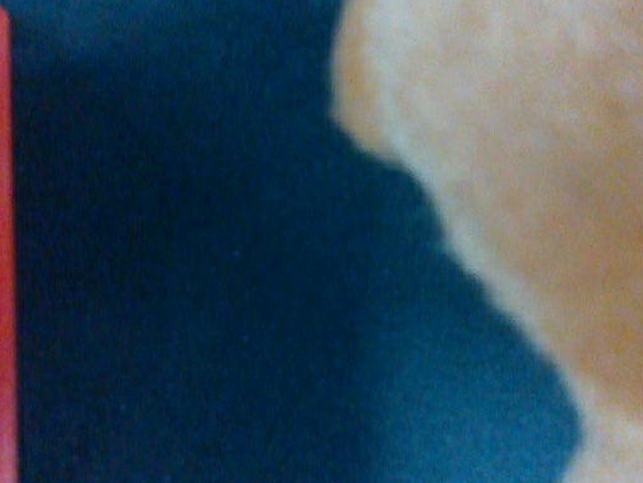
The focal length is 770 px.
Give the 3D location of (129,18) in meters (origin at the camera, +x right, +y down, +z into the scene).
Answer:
(-0.033, -0.038, 0.132)

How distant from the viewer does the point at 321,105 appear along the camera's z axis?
0.430 feet

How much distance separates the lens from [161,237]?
0.13 m

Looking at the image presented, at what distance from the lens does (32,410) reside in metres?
0.13

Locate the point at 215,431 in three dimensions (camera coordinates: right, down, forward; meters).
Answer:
(-0.018, 0.032, 0.130)

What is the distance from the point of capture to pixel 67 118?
0.434 ft

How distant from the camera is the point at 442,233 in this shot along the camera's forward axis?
5.12 inches

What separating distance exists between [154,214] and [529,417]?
0.237 feet

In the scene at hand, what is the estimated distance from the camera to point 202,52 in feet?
0.43

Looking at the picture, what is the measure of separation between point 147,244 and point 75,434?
3.4 cm

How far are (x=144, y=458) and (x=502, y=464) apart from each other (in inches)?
2.37

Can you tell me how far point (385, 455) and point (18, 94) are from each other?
0.09 meters

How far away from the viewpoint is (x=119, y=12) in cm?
13.2

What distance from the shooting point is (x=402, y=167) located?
130 mm

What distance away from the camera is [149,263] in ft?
0.43

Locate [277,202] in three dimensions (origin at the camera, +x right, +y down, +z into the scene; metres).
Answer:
(-0.008, -0.007, 0.131)

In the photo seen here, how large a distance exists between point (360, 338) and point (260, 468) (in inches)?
1.09

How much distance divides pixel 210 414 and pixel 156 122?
51 millimetres
